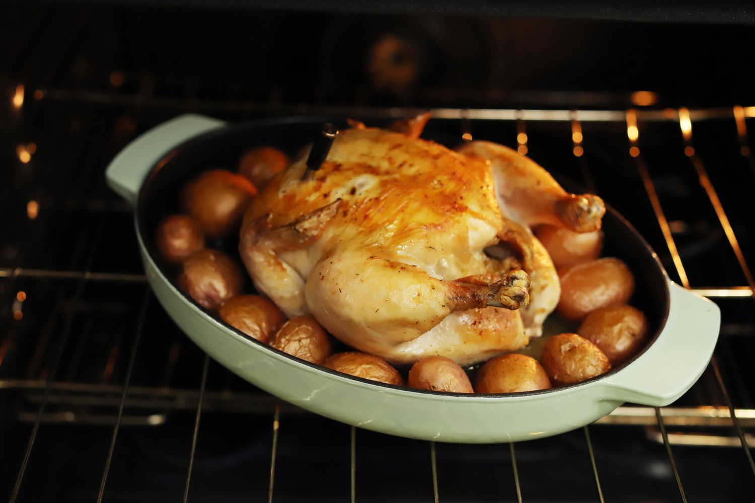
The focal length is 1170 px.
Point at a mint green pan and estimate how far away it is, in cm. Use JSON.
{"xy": [378, 400], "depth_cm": 68.6}
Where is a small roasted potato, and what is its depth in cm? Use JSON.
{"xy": [365, 367], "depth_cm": 72.6}
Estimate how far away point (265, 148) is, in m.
0.904
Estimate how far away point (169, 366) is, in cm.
89.4
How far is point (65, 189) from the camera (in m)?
0.963
